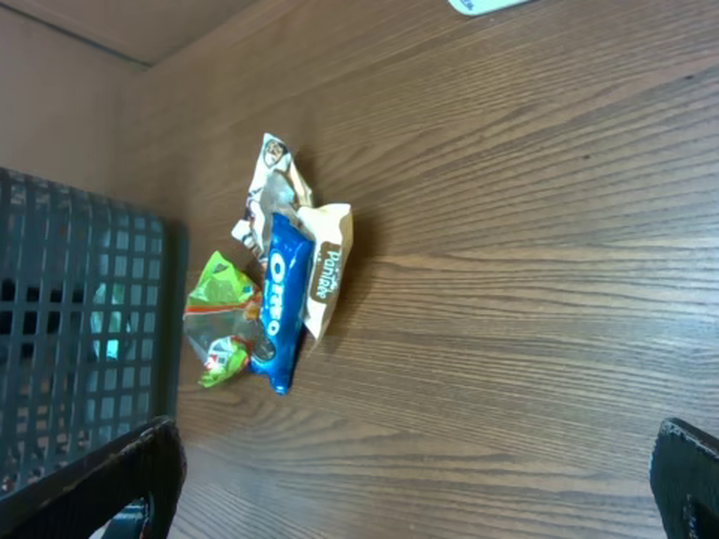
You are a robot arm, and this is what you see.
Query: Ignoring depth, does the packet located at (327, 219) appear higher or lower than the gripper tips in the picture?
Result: higher
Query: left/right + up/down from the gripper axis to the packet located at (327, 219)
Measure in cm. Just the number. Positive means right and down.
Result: -8.7, 8.1
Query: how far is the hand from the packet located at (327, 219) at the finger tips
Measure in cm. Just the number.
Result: 39.0
